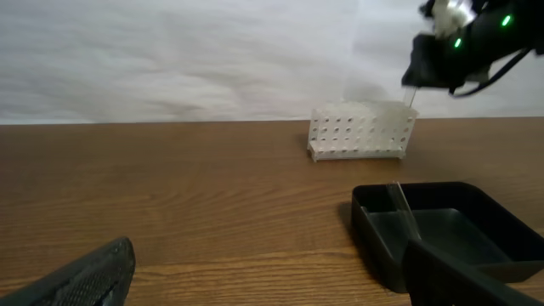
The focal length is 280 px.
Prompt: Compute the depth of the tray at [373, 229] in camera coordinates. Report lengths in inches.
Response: about 11.9 in

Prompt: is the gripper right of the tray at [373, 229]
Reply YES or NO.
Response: NO

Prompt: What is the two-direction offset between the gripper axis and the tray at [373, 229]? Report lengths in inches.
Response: right: 4.2 in, down: 5.4 in

